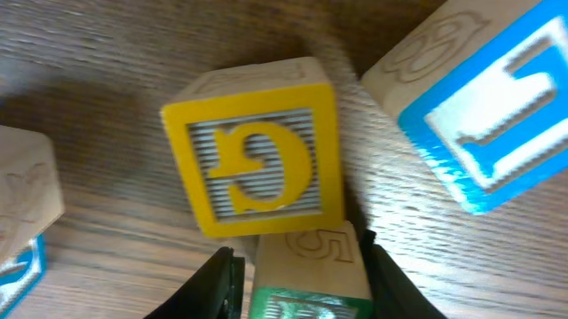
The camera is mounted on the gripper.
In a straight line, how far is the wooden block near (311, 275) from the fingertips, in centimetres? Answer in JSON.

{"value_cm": 2.4}

